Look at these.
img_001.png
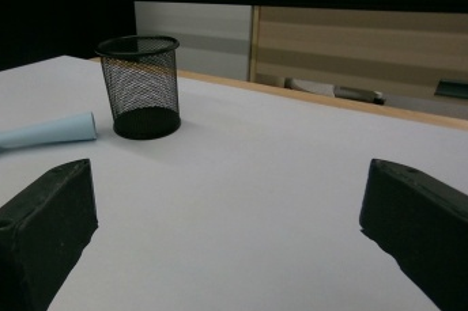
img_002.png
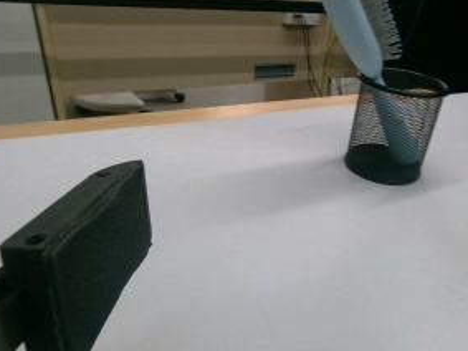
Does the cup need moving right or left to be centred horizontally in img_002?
Left.
